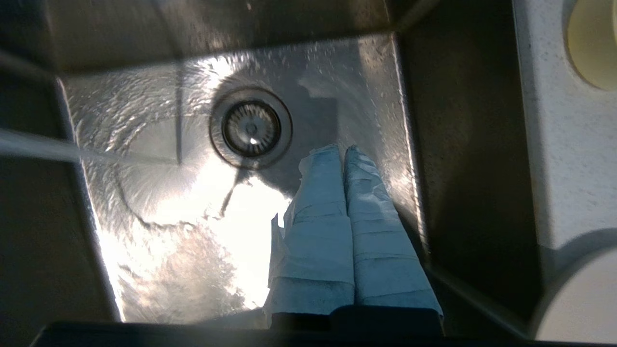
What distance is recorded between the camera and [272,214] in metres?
0.462

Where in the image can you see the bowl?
(592,44)

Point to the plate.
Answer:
[578, 304]

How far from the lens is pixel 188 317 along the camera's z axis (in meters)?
0.454

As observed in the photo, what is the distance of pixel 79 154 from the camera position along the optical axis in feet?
1.370

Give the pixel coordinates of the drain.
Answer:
[250, 127]

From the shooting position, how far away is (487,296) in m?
0.365

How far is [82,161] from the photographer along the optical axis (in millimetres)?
420

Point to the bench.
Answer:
[563,145]

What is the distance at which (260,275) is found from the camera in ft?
1.522

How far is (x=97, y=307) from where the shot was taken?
1.348ft
